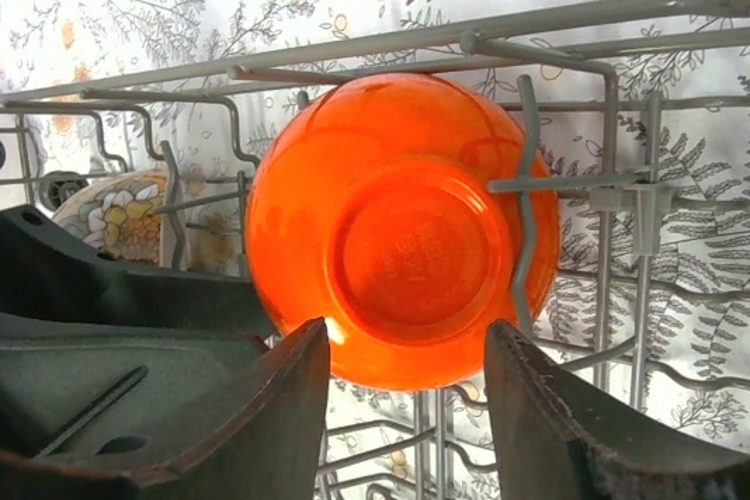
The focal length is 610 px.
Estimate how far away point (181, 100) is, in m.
0.309
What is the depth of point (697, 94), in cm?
19.2
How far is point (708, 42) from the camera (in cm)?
18.4
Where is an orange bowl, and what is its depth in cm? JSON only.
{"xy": [384, 240], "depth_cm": 16.4}
